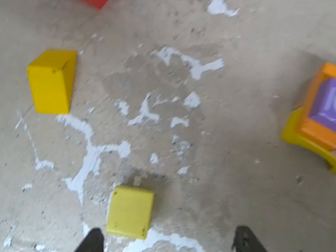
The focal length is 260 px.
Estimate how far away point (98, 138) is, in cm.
22.7
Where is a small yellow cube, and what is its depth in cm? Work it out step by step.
Position in the image: (130, 212)
Endpoints: (109, 208), (151, 215)
Size in the image = sqrt((151 - 109)^2 + (215 - 208)^2) = 43 px
Physical size ≈ 3.1 cm
Distance = focal length * physical size / size in the image = 260 * 3.1 / 43 = 18.7 cm
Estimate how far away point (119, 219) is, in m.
0.184
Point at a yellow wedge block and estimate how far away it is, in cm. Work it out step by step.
Position in the image: (52, 81)
Endpoints: (46, 113), (53, 49)
Size in the image = sqrt((53 - 46)^2 + (113 - 49)^2) = 64 px
Physical size ≈ 5.4 cm
Distance = focal length * physical size / size in the image = 260 * 5.4 / 64 = 21.9 cm
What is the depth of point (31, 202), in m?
0.212
